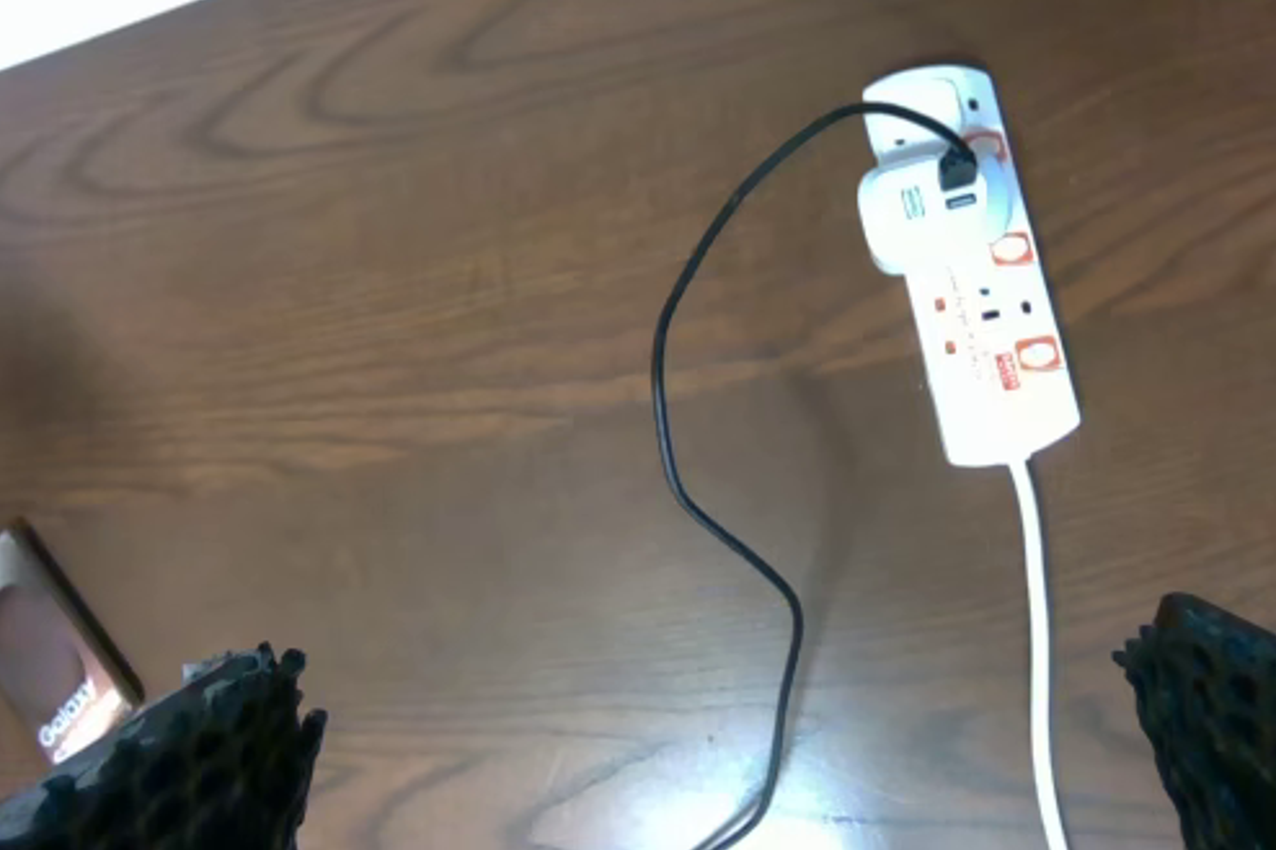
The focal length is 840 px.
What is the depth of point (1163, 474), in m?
0.410
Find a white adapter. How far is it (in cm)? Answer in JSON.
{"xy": [946, 223], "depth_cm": 39.1}
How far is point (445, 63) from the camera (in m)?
0.536
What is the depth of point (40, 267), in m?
0.599
